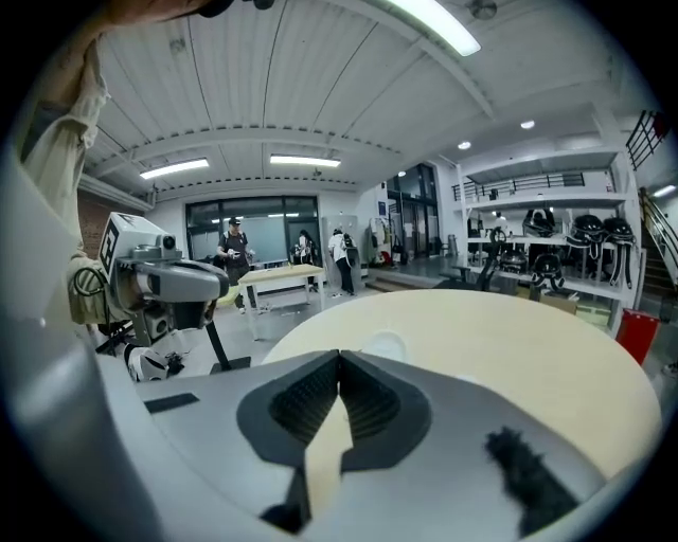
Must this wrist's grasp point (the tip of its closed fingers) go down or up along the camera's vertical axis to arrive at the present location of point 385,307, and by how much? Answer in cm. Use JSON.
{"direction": "down", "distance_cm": 9.0}

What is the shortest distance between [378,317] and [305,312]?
7.052 feet

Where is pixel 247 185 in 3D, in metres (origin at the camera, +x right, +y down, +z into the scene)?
(-2.259, -2.096, 3.267)

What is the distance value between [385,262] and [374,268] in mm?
517

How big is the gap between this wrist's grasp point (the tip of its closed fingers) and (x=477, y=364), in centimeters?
36.9

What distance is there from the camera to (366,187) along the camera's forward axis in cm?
408.7

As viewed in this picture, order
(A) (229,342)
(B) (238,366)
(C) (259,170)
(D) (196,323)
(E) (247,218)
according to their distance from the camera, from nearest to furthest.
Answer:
(D) (196,323), (B) (238,366), (A) (229,342), (C) (259,170), (E) (247,218)

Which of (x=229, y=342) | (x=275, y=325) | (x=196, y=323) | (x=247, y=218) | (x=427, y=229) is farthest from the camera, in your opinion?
(x=427, y=229)

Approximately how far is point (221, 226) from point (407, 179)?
6161mm

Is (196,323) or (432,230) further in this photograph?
(432,230)

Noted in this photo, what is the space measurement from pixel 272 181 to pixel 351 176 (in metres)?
1.979

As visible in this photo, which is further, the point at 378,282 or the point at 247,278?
the point at 378,282

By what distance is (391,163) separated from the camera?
298.4 cm

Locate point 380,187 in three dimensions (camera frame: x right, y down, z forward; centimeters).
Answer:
(129.3, -273.0, 472.8)

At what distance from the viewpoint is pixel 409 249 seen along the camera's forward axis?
5.434 m

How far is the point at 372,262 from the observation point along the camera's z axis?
4.692 m

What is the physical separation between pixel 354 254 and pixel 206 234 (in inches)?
146.31

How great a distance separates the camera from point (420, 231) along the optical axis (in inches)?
218.36

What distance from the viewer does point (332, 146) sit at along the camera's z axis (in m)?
2.160

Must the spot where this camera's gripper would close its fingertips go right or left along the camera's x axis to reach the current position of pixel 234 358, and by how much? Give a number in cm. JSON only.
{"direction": "left", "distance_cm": 109.9}

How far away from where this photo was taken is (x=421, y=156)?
2394 millimetres

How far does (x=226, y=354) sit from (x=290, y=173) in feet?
12.259

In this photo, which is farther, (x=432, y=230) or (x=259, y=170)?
(x=432, y=230)

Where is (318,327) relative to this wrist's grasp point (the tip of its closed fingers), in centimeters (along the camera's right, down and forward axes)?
(-6.6, 12.8, 39.7)

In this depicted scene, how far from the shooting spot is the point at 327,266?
13.918 ft

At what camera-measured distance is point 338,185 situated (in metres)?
4.084

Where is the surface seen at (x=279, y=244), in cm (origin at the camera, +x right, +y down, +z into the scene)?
(-164.1, -75.4, 406.1)
